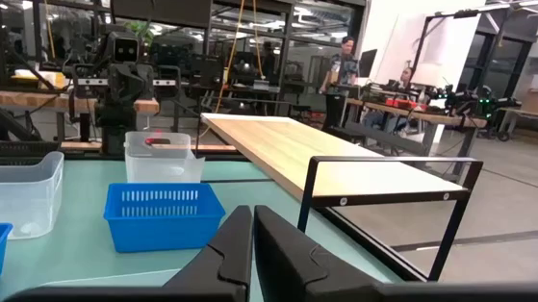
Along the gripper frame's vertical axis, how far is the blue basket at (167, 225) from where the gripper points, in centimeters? down: 15.0
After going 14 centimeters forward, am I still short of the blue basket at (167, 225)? Yes.
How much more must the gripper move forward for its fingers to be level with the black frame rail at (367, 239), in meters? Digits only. 0.316
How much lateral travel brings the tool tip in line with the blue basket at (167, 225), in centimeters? left: 9.0
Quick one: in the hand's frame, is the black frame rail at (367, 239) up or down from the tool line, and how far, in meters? down: 0.211
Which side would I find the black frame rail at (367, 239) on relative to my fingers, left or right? right
